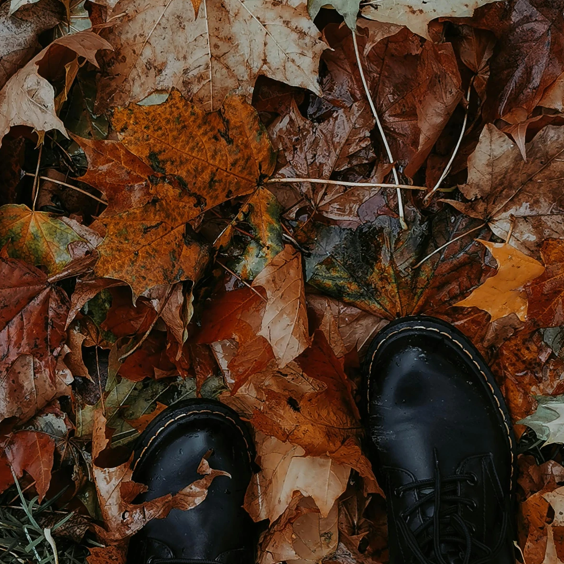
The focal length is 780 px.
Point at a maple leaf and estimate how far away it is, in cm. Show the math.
Position in the image: (219, 28)
Opposite edges: (109, 33), (308, 16)
Apparent span = √((308 - 109)² + (33 - 16)²) = 200 px
Actual span ≈ 12.8 cm
Distance = focal length · actual span / apparent span = 780 · 12.8 / 200 = 49.9 cm
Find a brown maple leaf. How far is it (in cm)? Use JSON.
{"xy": [13, 336], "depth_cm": 53.9}
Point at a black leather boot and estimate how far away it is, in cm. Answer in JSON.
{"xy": [439, 465], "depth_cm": 57.2}
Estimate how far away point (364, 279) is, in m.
0.54
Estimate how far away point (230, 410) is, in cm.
58.9
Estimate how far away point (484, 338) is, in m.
0.57
